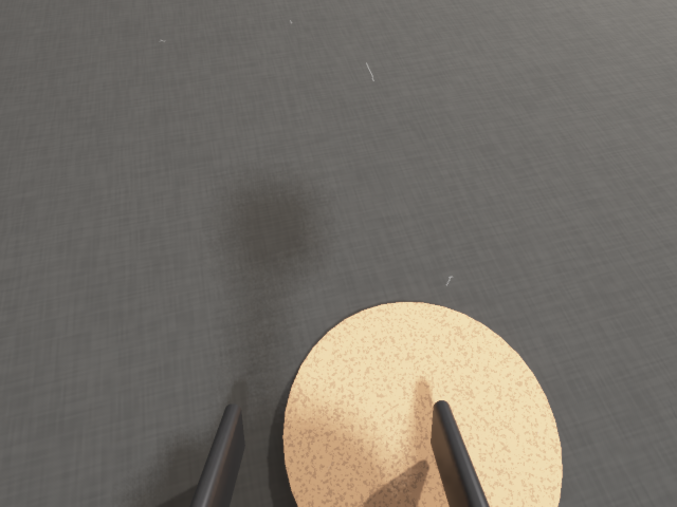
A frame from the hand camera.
### Please verify whether the lens is less than 80 millimetres from the coaster @ (387, 413). Yes or no?
No

### Which one is less deep in the scene, pixel (374, 365) or pixel (348, 149)?
Pixel (374, 365)

### From the viewpoint of this shot, is pixel (642, 357) under 120 millimetres away? Yes or no?
No

